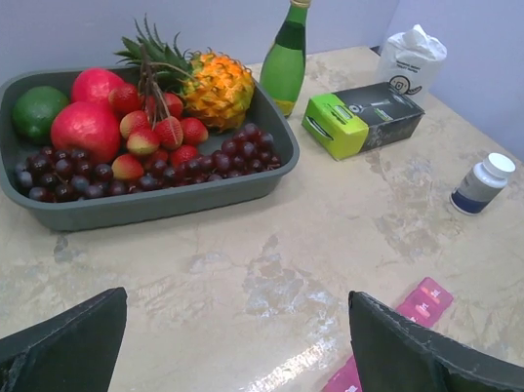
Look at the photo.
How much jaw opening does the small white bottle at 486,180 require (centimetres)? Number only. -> 4.8
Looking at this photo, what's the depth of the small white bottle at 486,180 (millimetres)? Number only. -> 526
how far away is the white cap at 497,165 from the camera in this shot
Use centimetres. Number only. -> 51.7
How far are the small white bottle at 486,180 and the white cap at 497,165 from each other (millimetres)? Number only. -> 24
